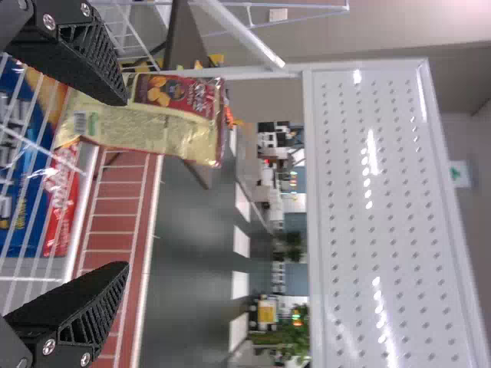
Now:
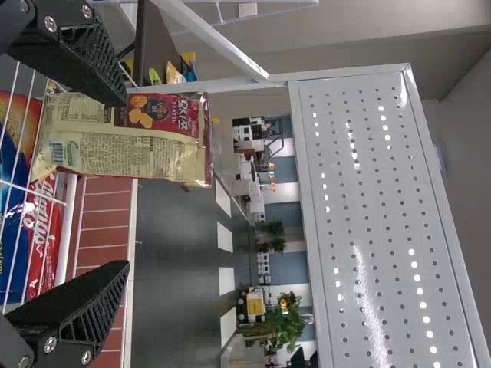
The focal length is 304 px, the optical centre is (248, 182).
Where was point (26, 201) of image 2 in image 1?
[49, 166]
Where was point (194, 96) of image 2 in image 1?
[211, 81]
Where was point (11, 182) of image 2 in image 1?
[37, 144]
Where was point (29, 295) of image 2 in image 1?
[45, 253]
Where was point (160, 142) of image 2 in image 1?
[175, 121]
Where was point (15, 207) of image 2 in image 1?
[39, 170]
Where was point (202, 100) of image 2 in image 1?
[218, 85]
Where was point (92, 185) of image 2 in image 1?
[110, 159]
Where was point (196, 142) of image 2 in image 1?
[209, 124]
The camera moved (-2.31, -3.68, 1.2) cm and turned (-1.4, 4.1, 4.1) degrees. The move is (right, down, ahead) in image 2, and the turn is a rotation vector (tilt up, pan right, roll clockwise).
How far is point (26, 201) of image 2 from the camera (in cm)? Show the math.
In image 1: (49, 166)
Lens distortion: small
With the camera's turn undone = (49, 166) rotated by (1.4, -4.1, -4.1) degrees = (15, 173)
Parallax in y = 173 - 201 = -28 px
Pixels from centre = 173 - 182 = -9 px
Depth = (focal length * move down - pixels from centre * move ahead) / parallax = (304 * (-3.68) - (-9) * 1.2) / (-28) = (-1118.72 - (-10.8)) / (-28) = -1107.92 / (-28) = 39.6 cm
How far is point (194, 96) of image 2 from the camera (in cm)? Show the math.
In image 1: (211, 81)
Lens distortion: small
With the camera's turn undone = (211, 81) rotated by (1.4, -4.1, -4.1) degrees = (181, 75)
Parallax in y = 75 - 96 = -21 px
Pixels from centre = 75 - 182 = -107 px
Depth = (focal length * move down - pixels from centre * move ahead) / parallax = (304 * (-3.68) - (-107) * 1.2) / (-21) = (-1118.72 - (-128.4)) / (-21) = -990.32 / (-21) = 47.2 cm
